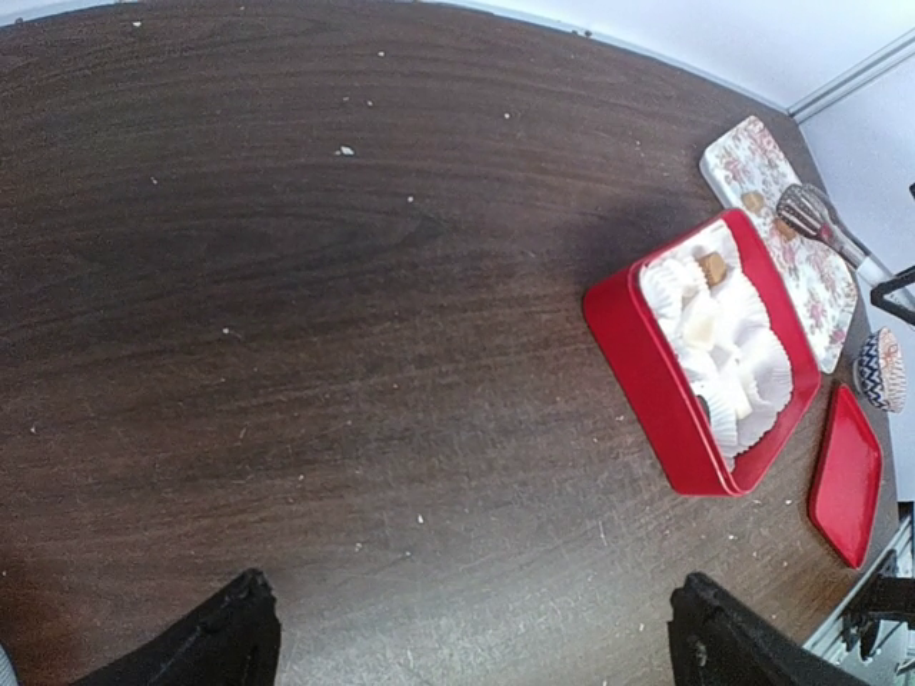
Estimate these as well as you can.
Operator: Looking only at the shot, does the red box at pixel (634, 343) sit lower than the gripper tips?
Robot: No.
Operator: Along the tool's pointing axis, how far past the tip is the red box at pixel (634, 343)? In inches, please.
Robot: Roughly 8.7 inches.
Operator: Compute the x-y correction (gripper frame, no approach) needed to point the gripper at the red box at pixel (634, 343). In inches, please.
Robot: Right: 4.1 inches, down: 1.2 inches.
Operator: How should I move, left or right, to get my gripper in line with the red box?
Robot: Right.
